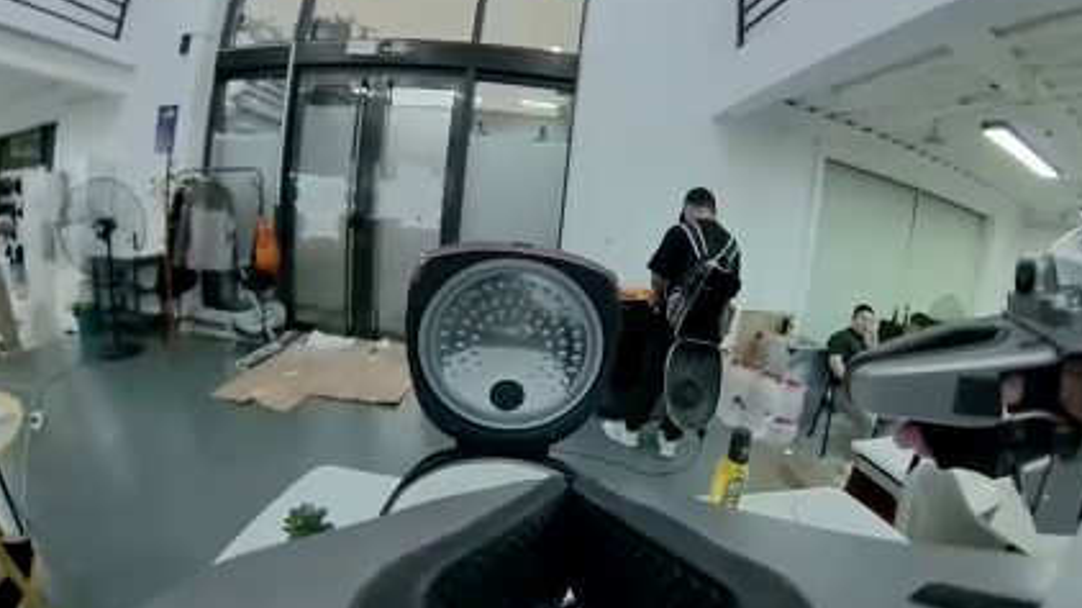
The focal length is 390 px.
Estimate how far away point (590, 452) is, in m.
2.139
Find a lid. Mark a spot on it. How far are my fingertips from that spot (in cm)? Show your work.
Where the fingertips would meet: at (593, 467), depth ~ 11.0 cm
Lid: at (508, 347), depth ~ 48.1 cm
Ahead = object depth - fingertip depth = 48.1 - 11.0 = 37.1 cm
Right of the fingertips ~ -8.1 cm
Down from the fingertips ~ 2.0 cm
Straight-line distance = sqrt(ahead**2 + right**2 + down**2) = sqrt(37.1**2 + (-8.1)**2 + 2.0**2) = 38.0 cm
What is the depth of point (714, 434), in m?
2.481
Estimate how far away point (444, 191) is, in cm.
317.9
